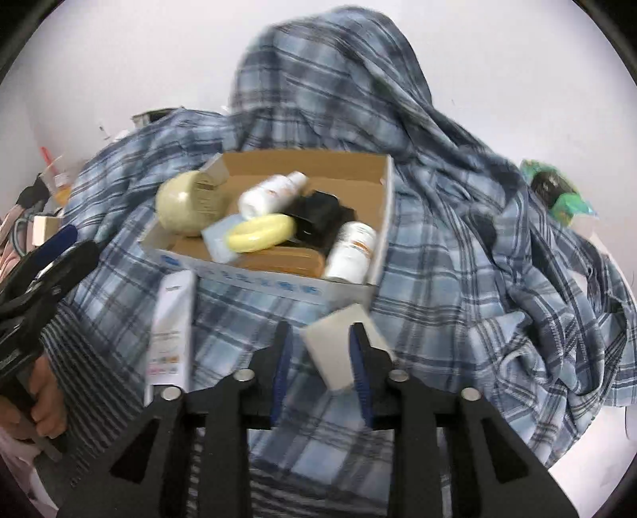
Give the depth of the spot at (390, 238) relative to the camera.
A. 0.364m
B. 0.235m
B. 0.235m
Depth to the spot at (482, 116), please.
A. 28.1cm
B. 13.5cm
A. 28.1cm
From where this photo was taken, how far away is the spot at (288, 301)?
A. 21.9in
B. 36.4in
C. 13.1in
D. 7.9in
D. 7.9in
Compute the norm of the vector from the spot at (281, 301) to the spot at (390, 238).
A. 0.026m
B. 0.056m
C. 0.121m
C. 0.121m
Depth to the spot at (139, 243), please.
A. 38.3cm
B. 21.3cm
B. 21.3cm
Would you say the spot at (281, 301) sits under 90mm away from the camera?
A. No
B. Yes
A. No
